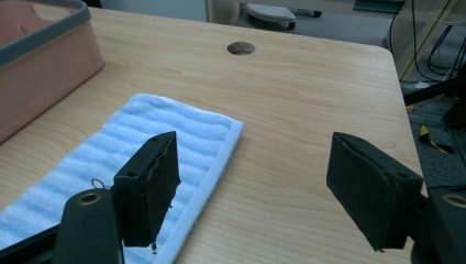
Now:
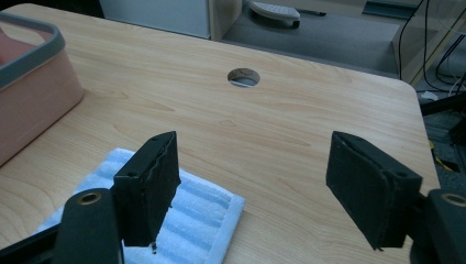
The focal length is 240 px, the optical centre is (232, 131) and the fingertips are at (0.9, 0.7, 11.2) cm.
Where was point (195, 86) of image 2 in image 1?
[199, 56]
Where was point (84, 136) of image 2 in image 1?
[106, 92]
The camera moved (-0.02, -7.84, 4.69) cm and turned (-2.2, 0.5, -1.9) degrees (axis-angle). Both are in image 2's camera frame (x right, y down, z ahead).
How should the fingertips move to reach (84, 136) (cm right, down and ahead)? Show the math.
Same point in image 1: (106, 92)
Lens distortion: small
Without the rotation = (106, 92) rotated by (2.2, -0.5, 1.9) degrees = (104, 78)
Disparity in y = 78 − 136 = -58 px
Pixels from centre = 78 − 131 = -53 px
Depth = (focal length × move down − pixels from centre × move ahead) / disparity = (240 × (-7.84) − (-53) × 4.69) / (-58) = (-1881.6 − (-248.57)) / (-58) = -1633.03 / (-58) = 28.2 cm
Right of the camera ≈ -17.7 cm
Down from the camera ≈ 0.6 cm
From the fingertips = (right, down, depth) − fingertips = (-17.7, 0.6, 28.2) − (0.9, 0.7, 11.2) = (-18.6, -0.1, 17.0) cm
Between the fingers? no
